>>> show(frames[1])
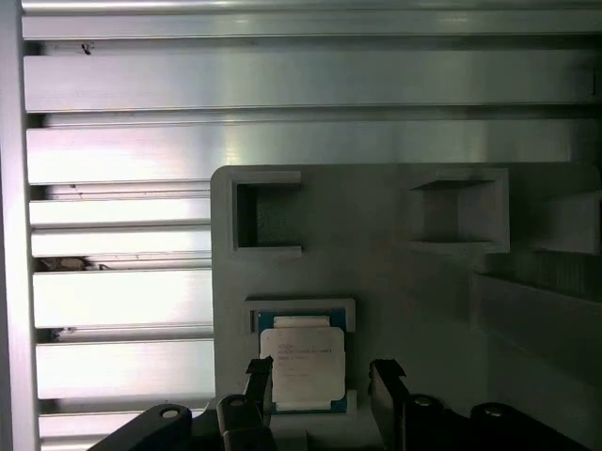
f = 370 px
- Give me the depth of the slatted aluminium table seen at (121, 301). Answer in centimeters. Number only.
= 20.5
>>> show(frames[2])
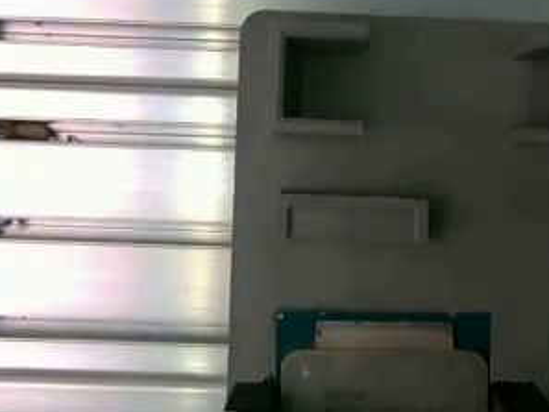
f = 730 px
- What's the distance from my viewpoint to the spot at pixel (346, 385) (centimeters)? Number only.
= 14.8
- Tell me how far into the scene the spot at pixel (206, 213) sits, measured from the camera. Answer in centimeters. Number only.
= 29.7
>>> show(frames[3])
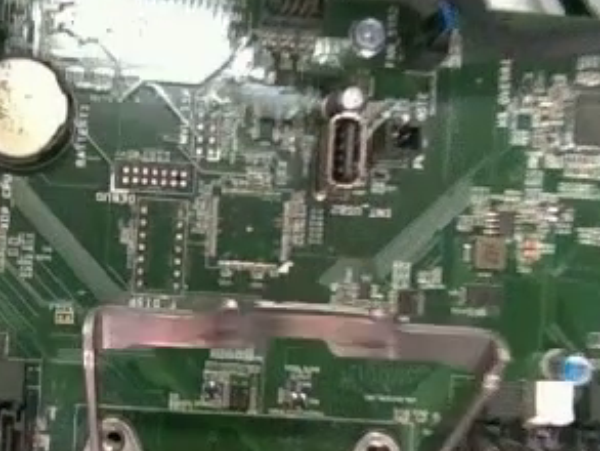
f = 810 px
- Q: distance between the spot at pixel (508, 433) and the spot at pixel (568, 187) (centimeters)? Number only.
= 5.5
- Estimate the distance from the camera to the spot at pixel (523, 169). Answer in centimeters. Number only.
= 18.6
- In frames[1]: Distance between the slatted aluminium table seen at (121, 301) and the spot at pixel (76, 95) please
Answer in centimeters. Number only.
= 11.6
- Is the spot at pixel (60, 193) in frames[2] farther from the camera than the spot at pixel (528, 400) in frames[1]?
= Yes.
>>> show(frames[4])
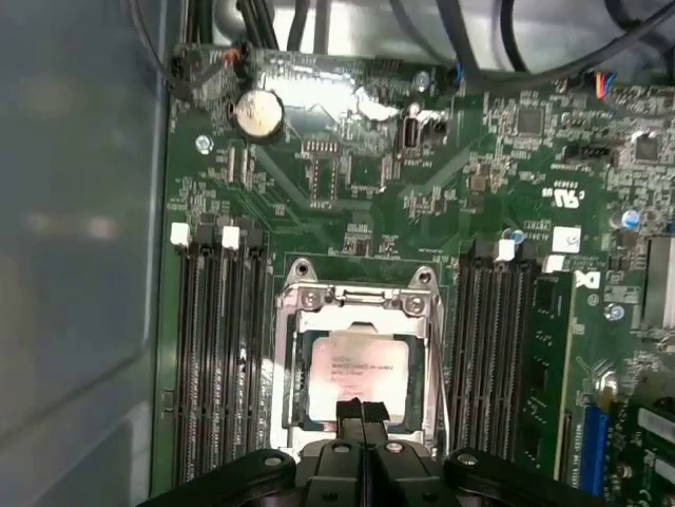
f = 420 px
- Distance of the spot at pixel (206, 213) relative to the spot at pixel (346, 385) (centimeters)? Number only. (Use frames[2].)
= 15.9
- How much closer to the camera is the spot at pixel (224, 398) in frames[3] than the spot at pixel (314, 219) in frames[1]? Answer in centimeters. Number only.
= 3.2
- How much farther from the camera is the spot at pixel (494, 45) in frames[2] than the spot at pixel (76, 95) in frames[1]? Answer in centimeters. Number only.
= 7.5
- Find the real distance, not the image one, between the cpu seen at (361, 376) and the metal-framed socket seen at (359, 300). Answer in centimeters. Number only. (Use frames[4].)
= 3.4
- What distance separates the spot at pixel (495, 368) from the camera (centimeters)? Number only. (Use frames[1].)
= 20.6
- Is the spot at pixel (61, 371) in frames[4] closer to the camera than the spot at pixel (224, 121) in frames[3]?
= Yes.
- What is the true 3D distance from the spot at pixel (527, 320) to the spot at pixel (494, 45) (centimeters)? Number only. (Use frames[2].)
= 11.1
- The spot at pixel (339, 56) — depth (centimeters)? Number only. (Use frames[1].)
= 20.5
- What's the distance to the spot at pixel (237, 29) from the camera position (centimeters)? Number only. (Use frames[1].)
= 20.4
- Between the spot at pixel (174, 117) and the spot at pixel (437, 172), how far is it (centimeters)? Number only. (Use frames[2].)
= 10.7
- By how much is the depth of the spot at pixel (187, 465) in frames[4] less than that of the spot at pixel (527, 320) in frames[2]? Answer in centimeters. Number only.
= 9.9
